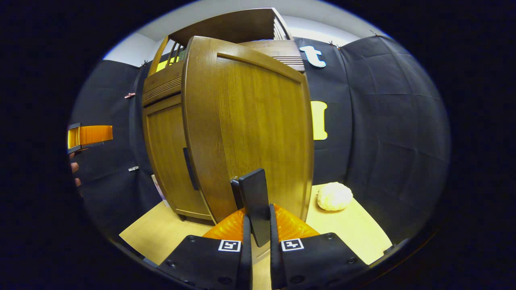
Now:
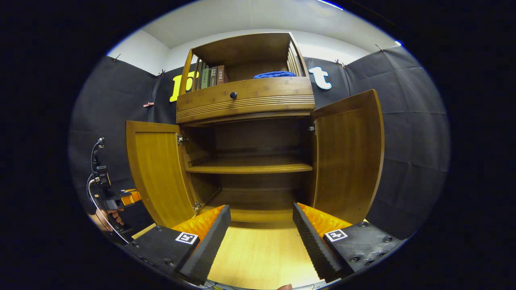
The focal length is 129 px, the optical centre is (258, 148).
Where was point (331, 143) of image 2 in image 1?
hidden
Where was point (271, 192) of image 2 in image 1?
hidden
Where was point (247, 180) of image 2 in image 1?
hidden
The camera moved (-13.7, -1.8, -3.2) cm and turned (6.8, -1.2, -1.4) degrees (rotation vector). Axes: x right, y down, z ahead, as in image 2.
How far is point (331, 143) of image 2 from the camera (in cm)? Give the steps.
Match in image 1: hidden, so can't triangulate
Depth ~ 29.8 cm
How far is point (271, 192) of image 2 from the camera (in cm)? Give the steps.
Match in image 1: hidden, so can't triangulate
Depth ~ 80.0 cm
